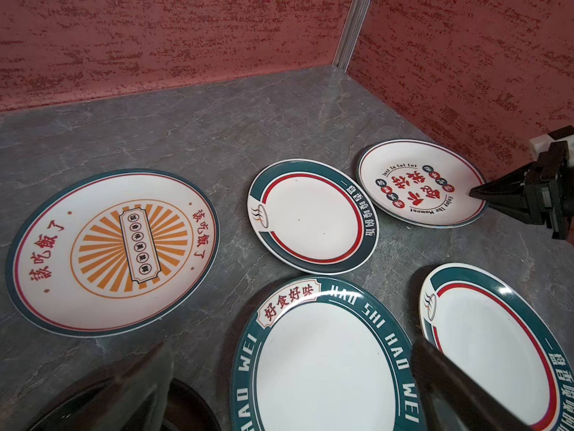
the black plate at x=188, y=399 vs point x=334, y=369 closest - the black plate at x=188, y=399
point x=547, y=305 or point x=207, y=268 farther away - point x=547, y=305
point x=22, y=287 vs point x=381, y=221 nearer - point x=22, y=287
